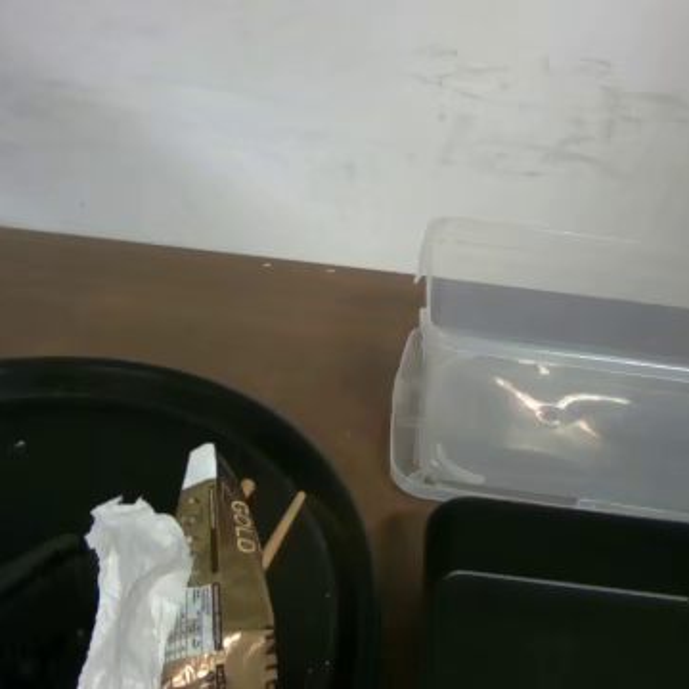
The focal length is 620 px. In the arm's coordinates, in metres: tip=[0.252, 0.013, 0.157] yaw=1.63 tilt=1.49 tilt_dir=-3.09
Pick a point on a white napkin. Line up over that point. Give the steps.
White napkin: pixel (134, 536)
Where the gripper would land: below the image
Gap right in the image ≈ -0.083 m
Gap up in the image ≈ 0.091 m
Image right, in the arm's axes = (cos(yaw), sin(yaw)) = (cos(1.63), sin(1.63)) = (-0.059, 0.998)
Image up, in the arm's axes = (-sin(yaw), cos(yaw)) = (-0.998, -0.059)
Move = gap right × image right + gap up × image up = -0.083 × (-0.059, 0.998) + 0.091 × (-0.998, -0.059) = (-0.086, -0.088) m
Target = tip + move = (0.252, 0.013) + (-0.086, -0.088) = (0.166, -0.075) m
Distance to move = √((-0.086)² + (-0.088)²) = 0.123 m
Lined up before the move (within 0.02 m)? 0.123 ≥ 0.02, so no
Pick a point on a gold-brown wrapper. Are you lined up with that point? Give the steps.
Gold-brown wrapper: pixel (219, 653)
Where the gripper would land: below the image
Gap right in the image ≈ -0.048 m
Gap up in the image ≈ 0.067 m
Image right, in the arm's axes = (cos(yaw), sin(yaw)) = (cos(1.63), sin(1.63)) = (-0.059, 0.998)
Image up, in the arm's axes = (-sin(yaw), cos(yaw)) = (-0.998, -0.059)
Move = gap right × image right + gap up × image up = -0.048 × (-0.059, 0.998) + 0.067 × (-0.998, -0.059) = (-0.064, -0.052) m
Target = tip + move = (0.252, 0.013) + (-0.064, -0.052) = (0.188, -0.039) m
Distance to move = √((-0.064)² + (-0.052)²) = 0.082 m
Lined up (within 0.02 m)? 0.082 ≥ 0.02, so no
